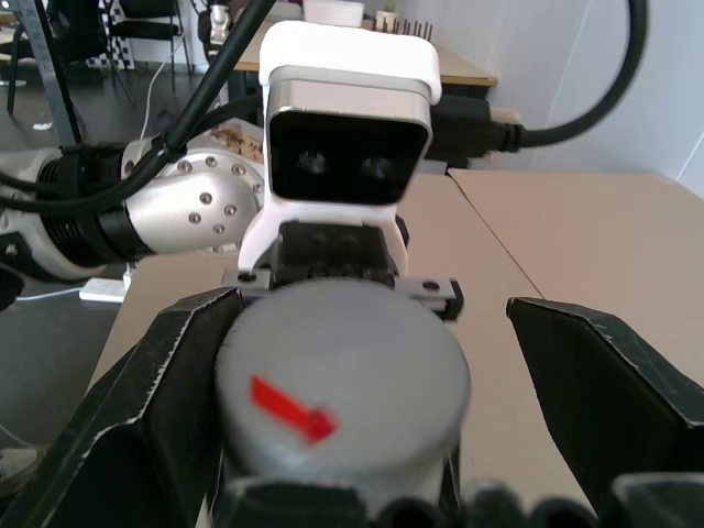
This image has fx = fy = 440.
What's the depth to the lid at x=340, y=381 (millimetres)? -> It's roughly 77 mm from the lens.
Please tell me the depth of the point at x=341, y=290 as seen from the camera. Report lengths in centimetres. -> Close to 10.4 cm.
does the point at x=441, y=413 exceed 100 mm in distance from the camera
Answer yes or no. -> No
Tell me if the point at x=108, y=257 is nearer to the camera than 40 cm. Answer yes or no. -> Yes
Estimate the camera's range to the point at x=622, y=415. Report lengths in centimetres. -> Maybe 6.5 cm.
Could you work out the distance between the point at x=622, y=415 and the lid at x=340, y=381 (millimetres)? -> Best guess: 44 mm.
